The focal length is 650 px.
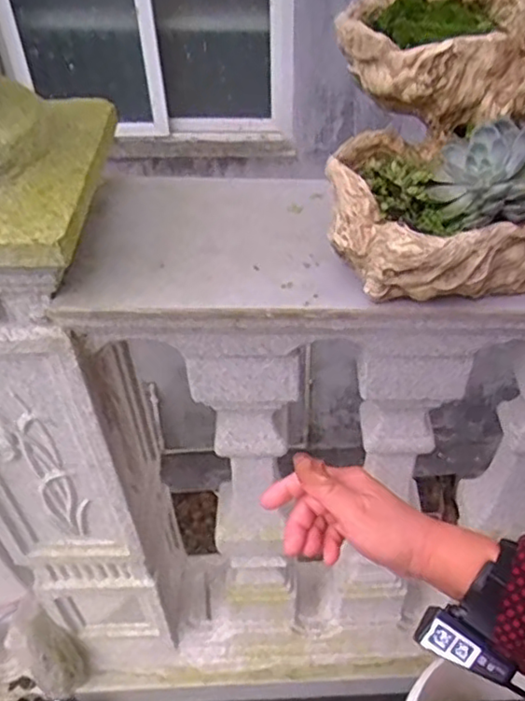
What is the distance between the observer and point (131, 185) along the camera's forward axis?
728 millimetres

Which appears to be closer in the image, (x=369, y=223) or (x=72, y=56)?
(x=369, y=223)

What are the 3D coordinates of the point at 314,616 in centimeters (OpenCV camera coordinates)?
(10.3, 51.1, 122.4)

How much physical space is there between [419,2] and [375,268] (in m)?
0.250

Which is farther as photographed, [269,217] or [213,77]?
[213,77]

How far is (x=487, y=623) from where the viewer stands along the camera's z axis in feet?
1.463

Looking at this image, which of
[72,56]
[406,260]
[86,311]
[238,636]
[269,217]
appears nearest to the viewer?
[406,260]

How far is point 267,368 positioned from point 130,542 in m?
0.368

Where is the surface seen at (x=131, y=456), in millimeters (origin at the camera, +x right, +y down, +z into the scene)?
(-183, 154, 951)

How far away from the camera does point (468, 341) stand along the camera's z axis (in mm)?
678

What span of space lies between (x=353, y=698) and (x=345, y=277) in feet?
3.278

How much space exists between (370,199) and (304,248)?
11.6cm

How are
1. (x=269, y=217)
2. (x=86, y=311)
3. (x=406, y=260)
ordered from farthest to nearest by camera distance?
(x=269, y=217)
(x=86, y=311)
(x=406, y=260)

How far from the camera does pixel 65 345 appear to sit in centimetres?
66.0

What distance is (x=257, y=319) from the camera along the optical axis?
61.4 centimetres

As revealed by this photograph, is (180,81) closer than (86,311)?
No

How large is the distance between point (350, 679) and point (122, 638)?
440 millimetres

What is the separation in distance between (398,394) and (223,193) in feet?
1.020

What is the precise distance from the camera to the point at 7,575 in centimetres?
111.7

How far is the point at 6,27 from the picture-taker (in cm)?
228.2

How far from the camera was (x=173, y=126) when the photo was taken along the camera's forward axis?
2629 mm

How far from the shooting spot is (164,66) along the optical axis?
2488 millimetres

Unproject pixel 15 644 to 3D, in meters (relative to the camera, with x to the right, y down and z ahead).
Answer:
(-0.477, 0.576, 1.309)
